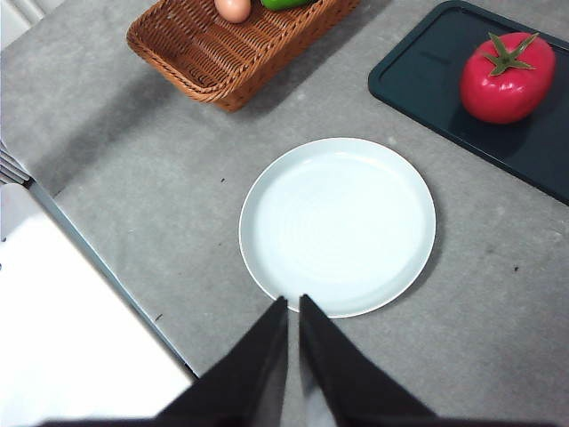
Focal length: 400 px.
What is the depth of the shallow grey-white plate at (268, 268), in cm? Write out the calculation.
True span ~ 18.6 cm
Edges: (247, 194), (429, 256)
Span in pixels = sqrt((429 - 247)**2 + (256 - 194)**2) = 192 px
Depth = focal length * true span / span in pixels = 400 * 18.6 / 192 = 38.8 cm
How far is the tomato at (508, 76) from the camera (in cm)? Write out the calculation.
True span ~ 8.1 cm
Edges: (508, 33), (508, 123)
Span in pixels = 123 - 33 = 90 px
Depth = focal length * true span / span in pixels = 400 * 8.1 / 90 = 36.0 cm
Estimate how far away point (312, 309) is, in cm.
11.0
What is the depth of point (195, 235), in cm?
42.6
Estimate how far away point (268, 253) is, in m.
0.392
